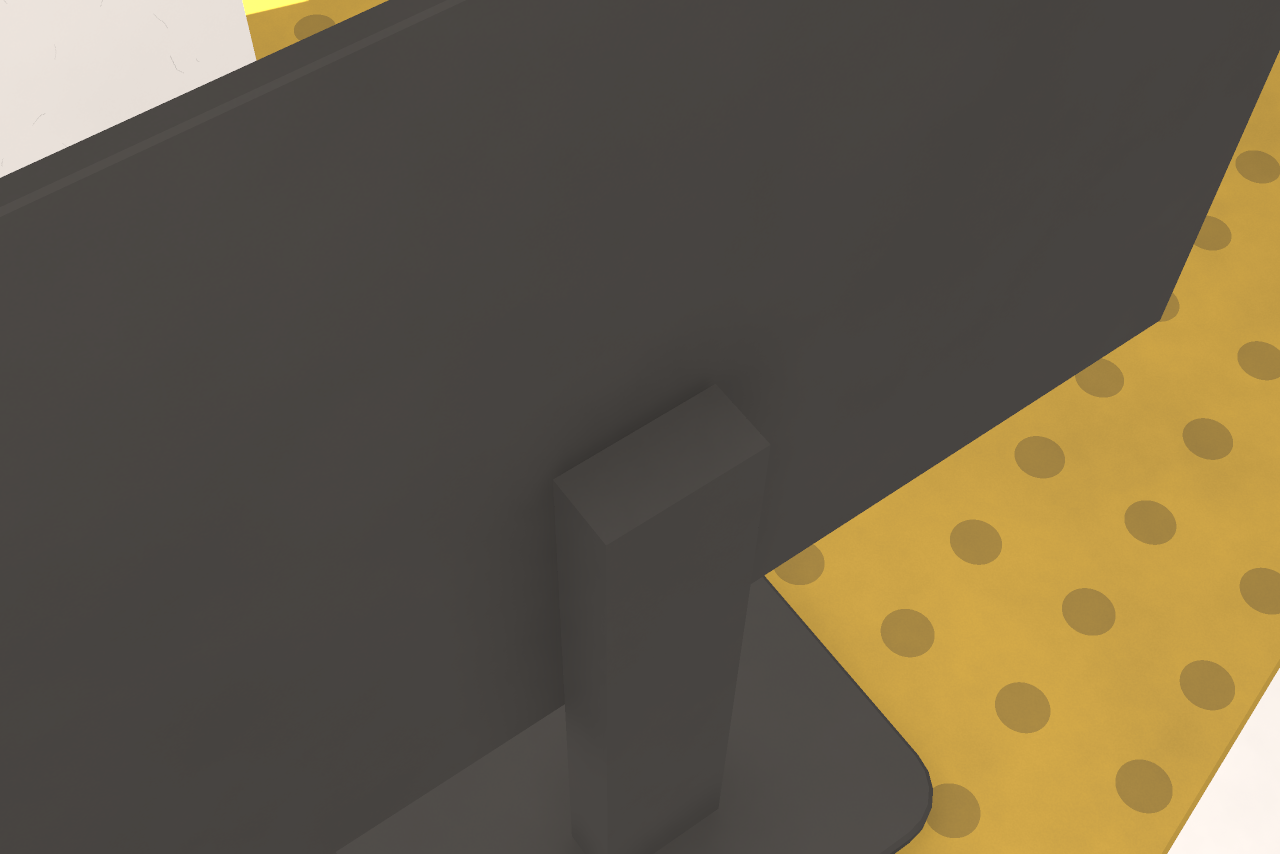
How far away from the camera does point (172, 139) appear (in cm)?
28.9

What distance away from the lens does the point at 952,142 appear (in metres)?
0.462

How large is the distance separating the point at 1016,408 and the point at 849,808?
0.178m

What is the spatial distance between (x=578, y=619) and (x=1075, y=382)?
39.8 cm

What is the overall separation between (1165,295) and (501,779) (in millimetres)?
328

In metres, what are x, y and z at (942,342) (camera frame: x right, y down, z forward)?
(0.099, -0.028, 0.556)

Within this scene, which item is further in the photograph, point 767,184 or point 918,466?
point 918,466

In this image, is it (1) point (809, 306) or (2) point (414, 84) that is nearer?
(2) point (414, 84)

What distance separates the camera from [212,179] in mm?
301

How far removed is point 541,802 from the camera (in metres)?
0.688

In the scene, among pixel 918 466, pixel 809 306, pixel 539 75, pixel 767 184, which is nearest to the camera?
pixel 539 75

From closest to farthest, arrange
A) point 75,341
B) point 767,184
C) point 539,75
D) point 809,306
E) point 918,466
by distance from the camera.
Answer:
point 75,341 < point 539,75 < point 767,184 < point 809,306 < point 918,466

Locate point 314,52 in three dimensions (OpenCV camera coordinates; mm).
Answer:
(-57, -66, 299)

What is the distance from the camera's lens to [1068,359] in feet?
2.109

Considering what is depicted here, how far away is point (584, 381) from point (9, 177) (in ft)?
0.585

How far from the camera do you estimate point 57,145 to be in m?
0.608

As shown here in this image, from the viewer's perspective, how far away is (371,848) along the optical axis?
67.6cm

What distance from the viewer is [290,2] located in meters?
0.961

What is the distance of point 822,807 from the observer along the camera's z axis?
2.258ft

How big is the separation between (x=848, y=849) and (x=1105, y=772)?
0.388ft

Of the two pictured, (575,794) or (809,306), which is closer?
(809,306)

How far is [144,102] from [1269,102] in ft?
2.008

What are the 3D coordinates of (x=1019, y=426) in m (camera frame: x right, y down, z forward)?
(0.181, 0.000, 0.806)
